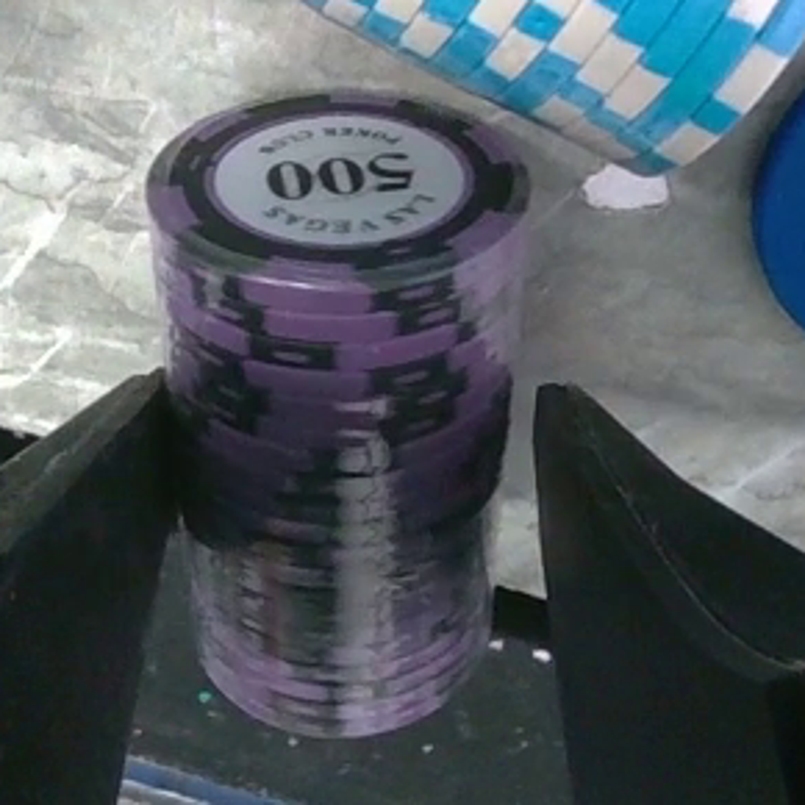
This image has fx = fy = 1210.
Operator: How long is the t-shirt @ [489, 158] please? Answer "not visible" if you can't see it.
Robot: not visible
